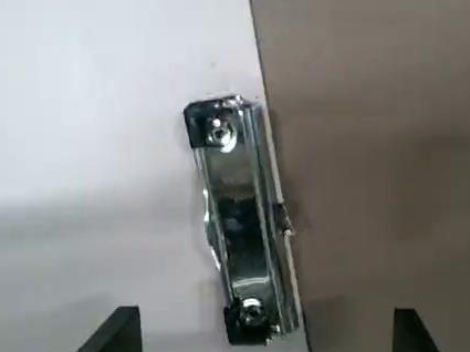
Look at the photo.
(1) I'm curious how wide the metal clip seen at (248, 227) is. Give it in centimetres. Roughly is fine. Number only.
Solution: 3
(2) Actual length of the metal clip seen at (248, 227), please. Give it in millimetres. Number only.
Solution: 92
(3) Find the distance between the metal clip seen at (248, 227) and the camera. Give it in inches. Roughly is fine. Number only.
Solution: 6
